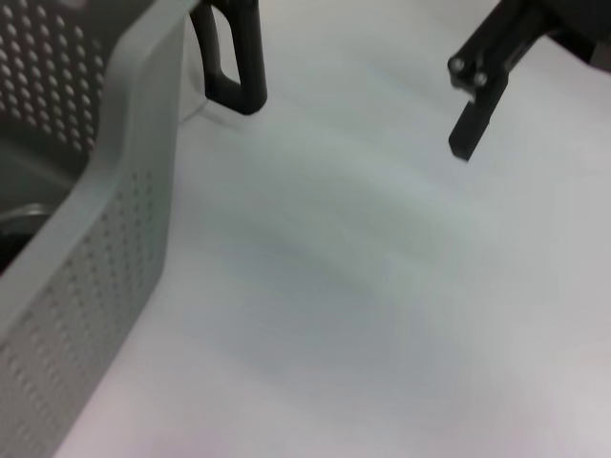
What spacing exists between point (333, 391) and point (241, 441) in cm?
5.5

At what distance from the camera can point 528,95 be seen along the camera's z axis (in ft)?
1.562

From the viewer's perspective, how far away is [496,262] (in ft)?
1.248

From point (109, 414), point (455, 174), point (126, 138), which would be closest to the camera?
point (126, 138)

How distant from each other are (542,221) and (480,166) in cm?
5.8

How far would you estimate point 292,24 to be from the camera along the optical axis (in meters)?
0.464

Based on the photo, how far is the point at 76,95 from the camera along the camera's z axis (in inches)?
11.44

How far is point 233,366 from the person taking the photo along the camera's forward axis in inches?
12.10

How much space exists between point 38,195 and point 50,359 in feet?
0.507

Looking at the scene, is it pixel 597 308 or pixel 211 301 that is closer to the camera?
pixel 211 301

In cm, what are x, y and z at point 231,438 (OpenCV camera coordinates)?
(-3.3, 10.2, 28.9)

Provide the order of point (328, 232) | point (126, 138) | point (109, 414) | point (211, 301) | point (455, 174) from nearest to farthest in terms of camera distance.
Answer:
1. point (126, 138)
2. point (109, 414)
3. point (211, 301)
4. point (328, 232)
5. point (455, 174)

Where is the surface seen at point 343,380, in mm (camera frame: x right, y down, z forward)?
(24, 80, 316)

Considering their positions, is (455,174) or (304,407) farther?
(455,174)

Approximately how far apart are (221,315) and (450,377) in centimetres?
13.3

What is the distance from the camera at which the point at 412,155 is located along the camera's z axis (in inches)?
16.36

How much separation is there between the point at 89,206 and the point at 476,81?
5.65 inches

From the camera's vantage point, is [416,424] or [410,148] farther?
[410,148]

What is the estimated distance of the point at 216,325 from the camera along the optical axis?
0.318 metres

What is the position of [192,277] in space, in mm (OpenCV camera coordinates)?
(-60, 25, 330)

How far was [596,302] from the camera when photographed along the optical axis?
380 millimetres

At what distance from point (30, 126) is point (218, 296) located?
0.465 ft

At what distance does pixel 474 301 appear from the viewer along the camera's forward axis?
0.361 metres
